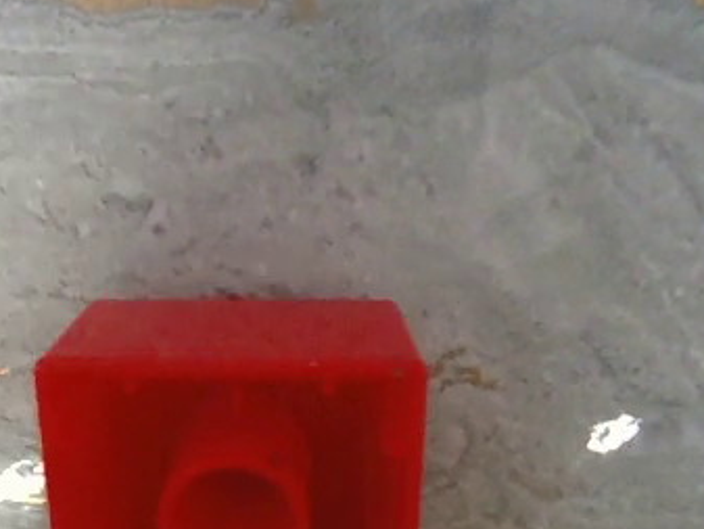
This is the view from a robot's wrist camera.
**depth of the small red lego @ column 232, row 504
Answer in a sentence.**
The depth is 6.6 centimetres.

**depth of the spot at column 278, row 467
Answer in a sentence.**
The depth is 6.3 centimetres.

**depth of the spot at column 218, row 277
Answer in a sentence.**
The depth is 8.7 centimetres.

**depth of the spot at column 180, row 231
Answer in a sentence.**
The depth is 8.6 centimetres.

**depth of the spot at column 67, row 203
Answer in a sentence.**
The depth is 8.5 centimetres.

